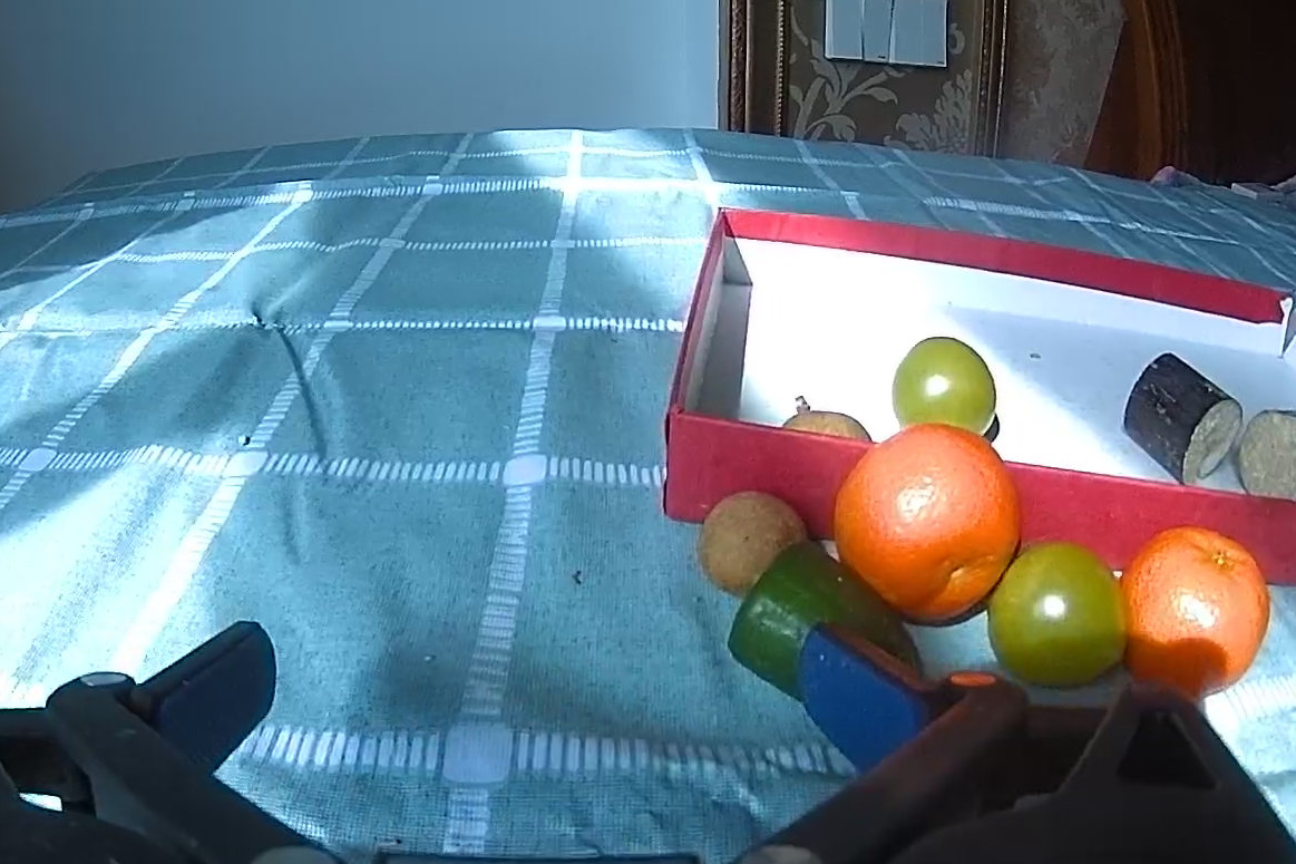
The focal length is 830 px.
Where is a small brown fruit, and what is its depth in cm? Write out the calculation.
Position in the image: (742, 534)
Edges: (705, 573), (782, 502)
Span in the image = sqrt((782 - 705)**2 + (573 - 502)**2) = 105 px
Physical span ~ 2.5 cm
Distance = focal length * physical span / span in the image = 830 * 2.5 / 105 = 19.8 cm
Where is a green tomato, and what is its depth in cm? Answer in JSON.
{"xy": [1059, 600], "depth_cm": 15.4}
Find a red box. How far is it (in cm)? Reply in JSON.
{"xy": [811, 308], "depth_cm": 34.2}
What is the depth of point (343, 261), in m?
0.412
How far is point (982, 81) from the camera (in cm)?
87.4
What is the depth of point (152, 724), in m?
0.096
